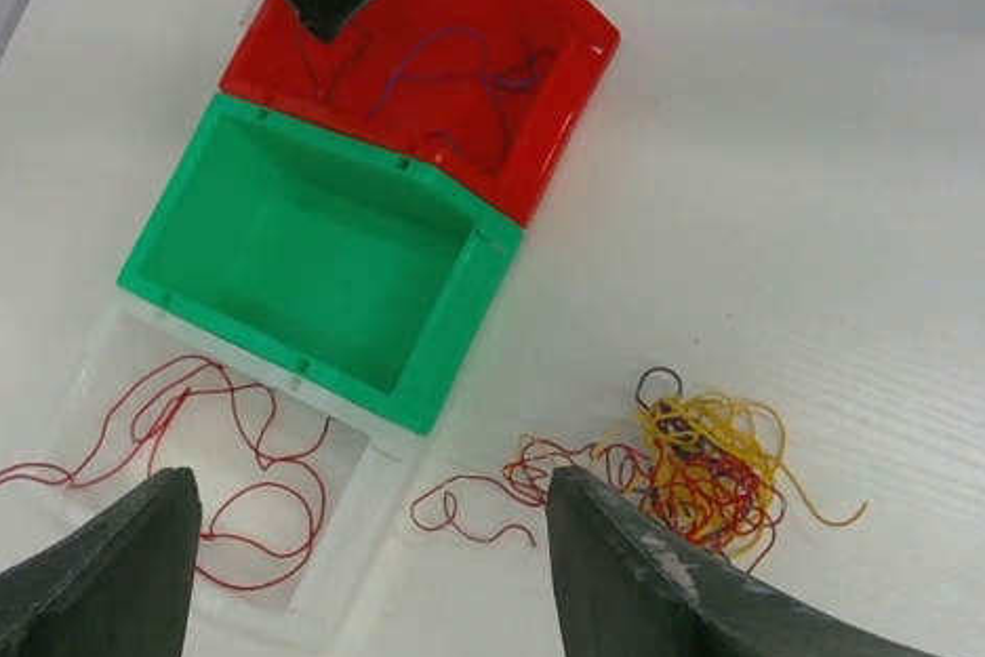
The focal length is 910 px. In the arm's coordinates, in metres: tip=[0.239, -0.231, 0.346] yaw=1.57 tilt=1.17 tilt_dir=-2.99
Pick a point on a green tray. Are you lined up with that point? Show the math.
Green tray: pixel (320, 249)
Spot straight below the gripper: (608, 568)
Gap right in the picture ~ -0.154 m
Gap up in the picture ~ 0.188 m
Picture right, in the arm's axes = (cos(yaw), sin(yaw)) = (cos(1.57), sin(1.57)) = (0.001, 1.000)
Picture up, in the arm's axes = (-sin(yaw), cos(yaw)) = (-1.000, 0.001)
Move = gap right * picture right + gap up * picture up = -0.154 * (0.001, 1.000) + 0.188 * (-1.000, 0.001) = (-0.188, -0.154) m
New position = tip + move = (0.239, -0.231) + (-0.188, -0.154) = (0.051, -0.385) m
Length of the move = sqrt((-0.188)**2 + (-0.154)**2) = 0.243 m
Lined up (within 0.02 m)? 0.243 >= 0.02, so no
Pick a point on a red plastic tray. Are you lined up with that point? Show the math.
Red plastic tray: pixel (457, 74)
Spot straight below the gripper: (608, 568)
Gap right in the picture ~ -0.067 m
Gap up in the picture ~ 0.287 m
Picture right, in the arm's axes = (cos(yaw), sin(yaw)) = (cos(1.57), sin(1.57)) = (0.001, 1.000)
Picture up, in the arm's axes = (-sin(yaw), cos(yaw)) = (-1.000, 0.001)
Move = gap right * picture right + gap up * picture up = -0.067 * (0.001, 1.000) + 0.287 * (-1.000, 0.001) = (-0.287, -0.067) m
New position = tip + move = (0.239, -0.231) + (-0.287, -0.067) = (-0.048, -0.298) m
Length of the move = sqrt((-0.287)**2 + (-0.067)**2) = 0.295 m
Lined up (within 0.02 m)? 0.295 >= 0.02, so no
